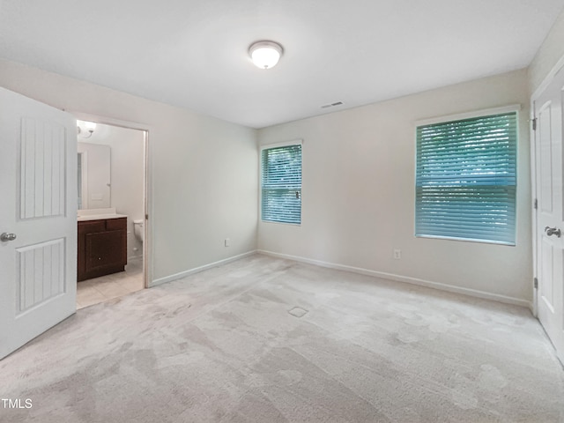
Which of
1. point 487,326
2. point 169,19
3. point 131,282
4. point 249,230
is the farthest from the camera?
point 249,230

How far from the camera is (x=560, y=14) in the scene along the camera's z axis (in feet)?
5.80

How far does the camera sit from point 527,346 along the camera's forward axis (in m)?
1.95

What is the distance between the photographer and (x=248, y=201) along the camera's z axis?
15.7 ft

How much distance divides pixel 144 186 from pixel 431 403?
352 cm

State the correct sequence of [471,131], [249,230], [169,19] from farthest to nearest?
[249,230]
[471,131]
[169,19]

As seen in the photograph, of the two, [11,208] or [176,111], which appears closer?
[11,208]

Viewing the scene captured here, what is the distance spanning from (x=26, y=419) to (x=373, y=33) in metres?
3.33

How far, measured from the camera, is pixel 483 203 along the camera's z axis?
2.84 metres

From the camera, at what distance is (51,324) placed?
88.4 inches

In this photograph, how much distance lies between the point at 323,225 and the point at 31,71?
3.90 metres

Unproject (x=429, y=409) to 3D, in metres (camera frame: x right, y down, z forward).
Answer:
(0.83, 1.11, 1.38)

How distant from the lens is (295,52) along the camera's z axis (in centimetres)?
222

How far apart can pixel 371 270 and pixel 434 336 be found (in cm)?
157

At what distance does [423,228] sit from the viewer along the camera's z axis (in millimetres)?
3244

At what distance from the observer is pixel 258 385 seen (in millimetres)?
1566

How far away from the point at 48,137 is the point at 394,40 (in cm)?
310

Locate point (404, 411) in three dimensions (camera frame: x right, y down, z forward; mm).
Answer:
(683, 1109, 1374)

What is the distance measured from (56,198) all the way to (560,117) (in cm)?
416

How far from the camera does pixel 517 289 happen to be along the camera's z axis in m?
2.68

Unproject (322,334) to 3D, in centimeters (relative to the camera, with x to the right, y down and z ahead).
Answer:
(35, 107, 214)

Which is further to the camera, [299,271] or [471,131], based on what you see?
[299,271]

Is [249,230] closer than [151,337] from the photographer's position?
No
